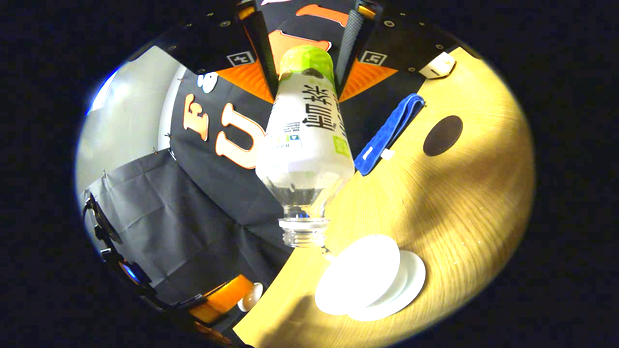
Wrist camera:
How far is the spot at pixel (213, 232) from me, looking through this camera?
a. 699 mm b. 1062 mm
a
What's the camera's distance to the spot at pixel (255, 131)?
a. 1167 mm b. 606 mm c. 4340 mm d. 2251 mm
b
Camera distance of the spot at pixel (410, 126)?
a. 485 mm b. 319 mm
b
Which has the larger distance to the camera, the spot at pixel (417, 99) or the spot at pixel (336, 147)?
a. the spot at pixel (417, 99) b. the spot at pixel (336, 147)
a
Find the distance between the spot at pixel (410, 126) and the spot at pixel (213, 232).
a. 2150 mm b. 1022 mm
b
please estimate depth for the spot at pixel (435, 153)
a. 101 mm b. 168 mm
b
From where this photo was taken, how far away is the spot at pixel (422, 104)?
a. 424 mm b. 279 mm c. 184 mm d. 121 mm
b
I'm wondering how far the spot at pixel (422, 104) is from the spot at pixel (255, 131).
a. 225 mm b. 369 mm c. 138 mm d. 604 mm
d
